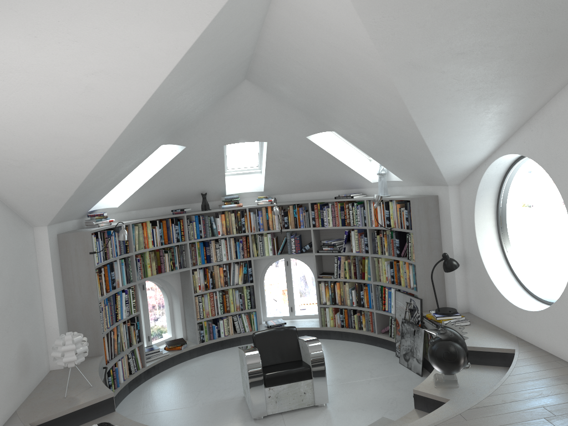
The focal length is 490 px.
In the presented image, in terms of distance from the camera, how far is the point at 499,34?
3075mm

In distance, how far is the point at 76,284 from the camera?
5298 millimetres

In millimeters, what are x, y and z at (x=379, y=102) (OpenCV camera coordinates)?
(774, -771, 3978)

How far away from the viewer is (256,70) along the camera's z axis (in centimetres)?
487

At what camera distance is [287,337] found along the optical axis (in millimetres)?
5603

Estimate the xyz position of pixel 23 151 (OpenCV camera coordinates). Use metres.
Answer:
(-1.89, -0.34, 3.56)

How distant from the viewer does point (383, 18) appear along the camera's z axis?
278 cm

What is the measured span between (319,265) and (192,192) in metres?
2.16

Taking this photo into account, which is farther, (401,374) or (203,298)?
(203,298)

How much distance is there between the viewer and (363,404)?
16.9 ft

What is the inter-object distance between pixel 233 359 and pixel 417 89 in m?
4.72

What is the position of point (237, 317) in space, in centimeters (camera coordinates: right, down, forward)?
(-69, 177, 734)

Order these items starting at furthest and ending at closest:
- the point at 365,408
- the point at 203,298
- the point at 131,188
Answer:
the point at 203,298 > the point at 131,188 > the point at 365,408

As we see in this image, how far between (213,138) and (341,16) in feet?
11.7

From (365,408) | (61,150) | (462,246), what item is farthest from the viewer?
(462,246)

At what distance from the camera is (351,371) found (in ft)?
19.7

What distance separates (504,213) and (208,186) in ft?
51.4

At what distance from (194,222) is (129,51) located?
450 centimetres

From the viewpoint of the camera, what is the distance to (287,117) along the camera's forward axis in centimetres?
593

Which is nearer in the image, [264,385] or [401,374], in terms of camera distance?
[264,385]

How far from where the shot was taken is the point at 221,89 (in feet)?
16.0

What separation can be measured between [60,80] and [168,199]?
4176 mm

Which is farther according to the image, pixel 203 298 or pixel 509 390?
pixel 203 298
